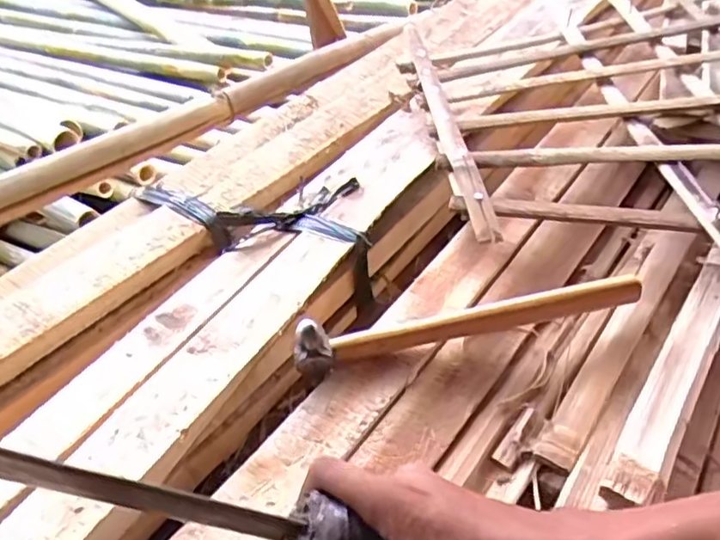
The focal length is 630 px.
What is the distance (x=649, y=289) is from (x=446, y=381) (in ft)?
0.61

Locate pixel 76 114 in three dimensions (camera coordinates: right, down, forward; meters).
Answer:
(-0.752, -0.412, 1.671)

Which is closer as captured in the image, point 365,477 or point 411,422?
point 365,477

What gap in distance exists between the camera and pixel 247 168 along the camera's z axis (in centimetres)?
63.2

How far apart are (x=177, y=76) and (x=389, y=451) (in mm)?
1801

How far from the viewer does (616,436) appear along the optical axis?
1.431 feet

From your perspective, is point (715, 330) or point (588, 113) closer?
point (715, 330)

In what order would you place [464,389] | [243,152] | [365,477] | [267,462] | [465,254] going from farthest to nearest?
[243,152] > [465,254] > [464,389] > [267,462] > [365,477]

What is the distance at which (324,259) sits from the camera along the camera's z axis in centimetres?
51.8

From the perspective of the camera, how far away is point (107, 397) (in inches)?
17.18

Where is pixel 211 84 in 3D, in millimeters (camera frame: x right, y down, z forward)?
(-461, -575, 1955)

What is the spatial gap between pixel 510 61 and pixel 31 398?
57.7 cm

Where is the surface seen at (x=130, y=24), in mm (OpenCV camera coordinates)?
(-906, -967, 2481)

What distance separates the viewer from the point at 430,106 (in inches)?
25.36

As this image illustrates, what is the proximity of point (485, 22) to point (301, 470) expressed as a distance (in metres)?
0.71

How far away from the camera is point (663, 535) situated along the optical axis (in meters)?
0.28

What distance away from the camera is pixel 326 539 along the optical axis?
0.928ft

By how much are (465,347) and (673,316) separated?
0.18 metres

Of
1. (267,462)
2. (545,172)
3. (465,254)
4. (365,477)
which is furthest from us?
(545,172)

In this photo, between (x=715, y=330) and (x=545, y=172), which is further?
(x=545, y=172)

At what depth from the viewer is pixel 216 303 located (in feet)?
1.66

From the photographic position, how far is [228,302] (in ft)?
1.65

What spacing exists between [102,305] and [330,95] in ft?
1.25
